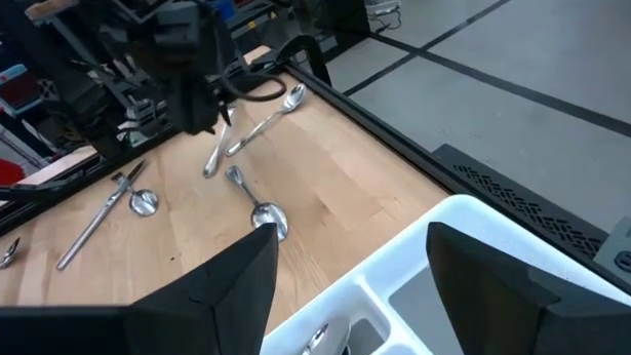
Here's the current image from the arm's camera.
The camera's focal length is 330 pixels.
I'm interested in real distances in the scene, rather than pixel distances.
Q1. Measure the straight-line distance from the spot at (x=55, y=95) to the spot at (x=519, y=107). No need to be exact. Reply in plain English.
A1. Around 173 cm.

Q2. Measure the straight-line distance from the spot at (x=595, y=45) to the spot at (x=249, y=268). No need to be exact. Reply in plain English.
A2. Around 228 cm.

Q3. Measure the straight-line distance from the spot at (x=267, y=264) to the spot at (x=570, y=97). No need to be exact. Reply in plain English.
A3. Around 187 cm.

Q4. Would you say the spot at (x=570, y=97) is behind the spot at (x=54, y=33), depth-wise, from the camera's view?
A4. nope

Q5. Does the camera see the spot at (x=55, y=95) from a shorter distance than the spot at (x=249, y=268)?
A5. nope

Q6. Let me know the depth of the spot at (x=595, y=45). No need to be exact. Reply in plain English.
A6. Estimated at 167 cm.

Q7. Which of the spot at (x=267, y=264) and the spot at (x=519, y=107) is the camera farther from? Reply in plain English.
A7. The spot at (x=519, y=107) is the farther one.

